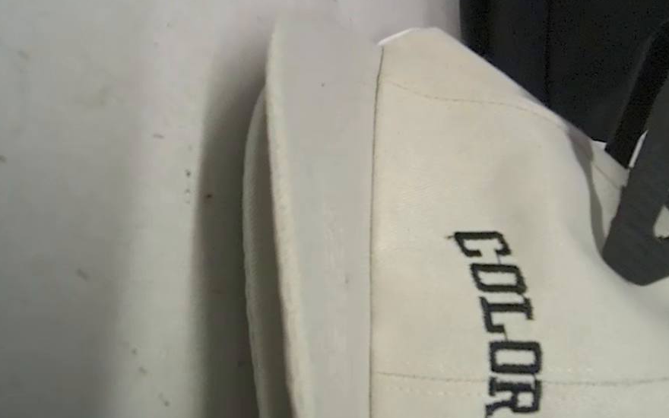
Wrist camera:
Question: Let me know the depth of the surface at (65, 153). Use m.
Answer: Its depth is about 0.091 m.

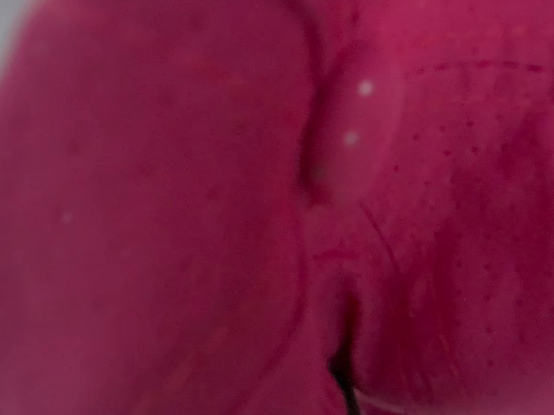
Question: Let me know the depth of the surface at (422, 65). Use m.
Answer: Its depth is about 0.052 m.

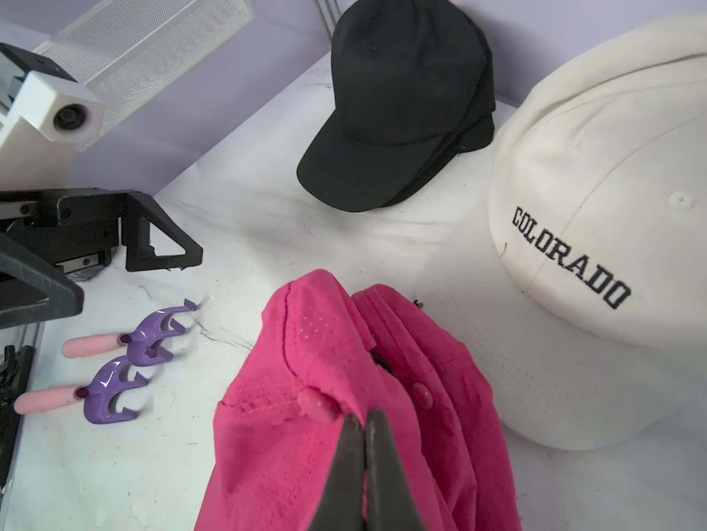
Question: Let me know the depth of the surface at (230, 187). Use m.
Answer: Its depth is about 0.500 m.

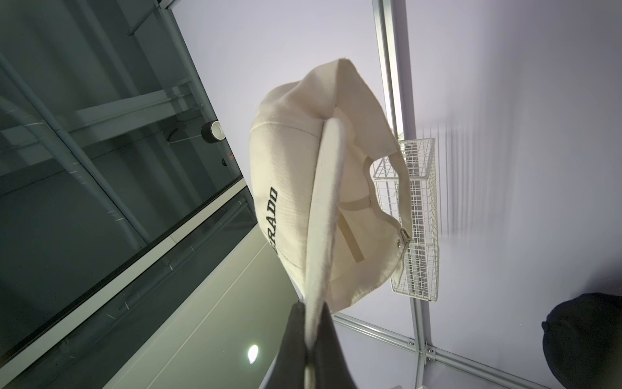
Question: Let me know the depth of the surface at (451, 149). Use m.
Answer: Its depth is about 0.441 m.

